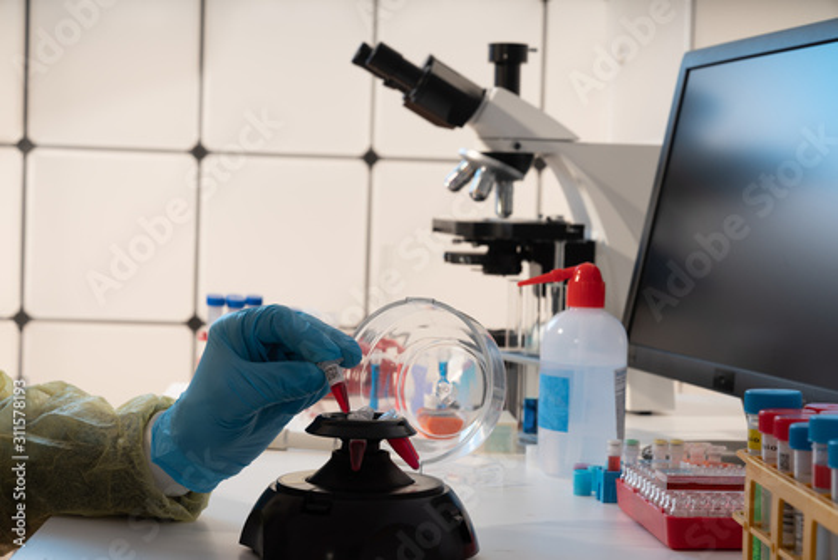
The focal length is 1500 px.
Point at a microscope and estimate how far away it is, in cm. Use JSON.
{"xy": [510, 165], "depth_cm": 167.1}
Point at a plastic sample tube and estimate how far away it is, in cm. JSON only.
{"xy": [770, 455], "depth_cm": 95.9}
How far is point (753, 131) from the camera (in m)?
1.329
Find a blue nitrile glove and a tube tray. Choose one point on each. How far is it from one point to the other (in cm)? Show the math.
Blue nitrile glove: pixel (245, 393), depth: about 110.3 cm
Tube tray: pixel (679, 525), depth: about 109.9 cm
Offset across the image: about 33.2 cm
Depth offset = 110.3 - 109.9 = 0.4 cm
Total distance = sqrt(offset across the image^2 + depth offset^2) = sqrt(33.2^2 + 0.4^2) = 33.2 cm
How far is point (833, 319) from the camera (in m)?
1.184
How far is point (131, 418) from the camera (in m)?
1.198
